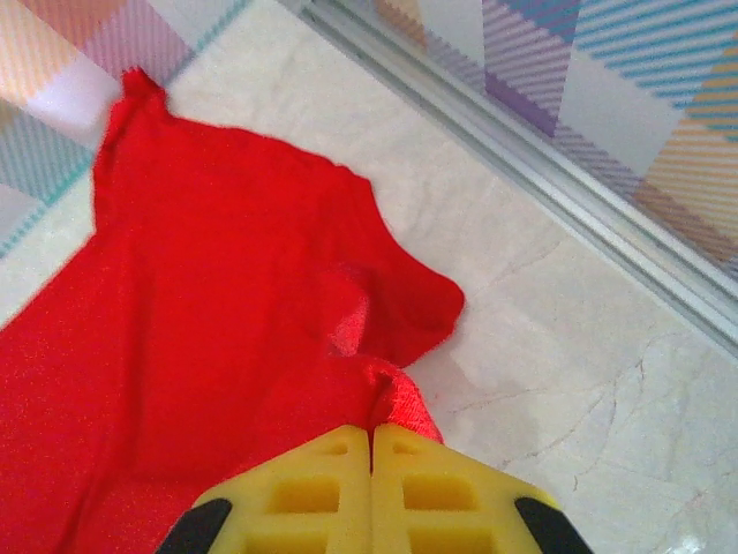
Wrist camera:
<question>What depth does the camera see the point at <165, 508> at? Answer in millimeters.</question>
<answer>384 mm</answer>
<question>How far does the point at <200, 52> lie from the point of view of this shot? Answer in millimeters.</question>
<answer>550 mm</answer>
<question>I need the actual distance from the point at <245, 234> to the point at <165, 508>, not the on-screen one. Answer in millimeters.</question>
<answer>252 mm</answer>
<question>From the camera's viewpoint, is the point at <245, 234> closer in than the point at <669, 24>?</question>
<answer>no</answer>
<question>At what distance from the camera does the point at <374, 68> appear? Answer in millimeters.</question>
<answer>459 mm</answer>
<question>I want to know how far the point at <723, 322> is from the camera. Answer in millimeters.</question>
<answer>322 mm</answer>
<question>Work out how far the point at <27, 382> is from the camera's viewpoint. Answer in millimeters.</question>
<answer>475 mm</answer>
